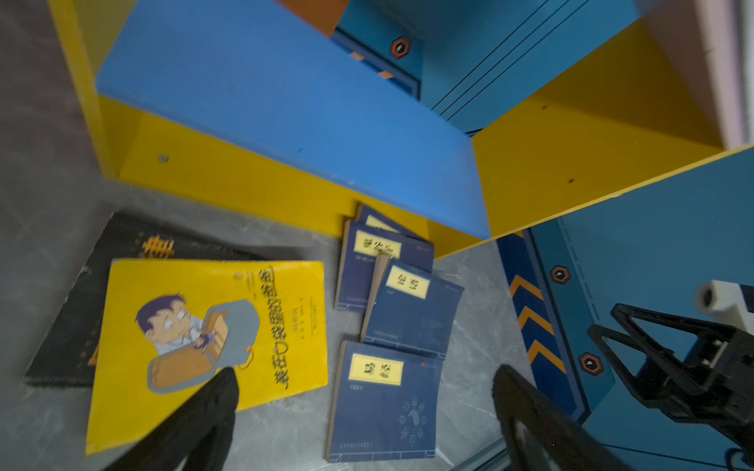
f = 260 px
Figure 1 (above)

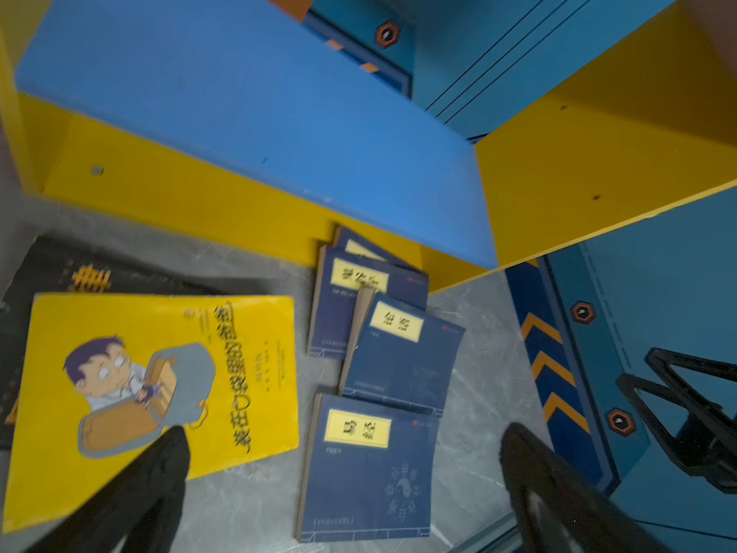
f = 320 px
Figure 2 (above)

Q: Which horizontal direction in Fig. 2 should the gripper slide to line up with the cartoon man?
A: Left.
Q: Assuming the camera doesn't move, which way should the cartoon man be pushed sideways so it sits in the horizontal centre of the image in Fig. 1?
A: Right.
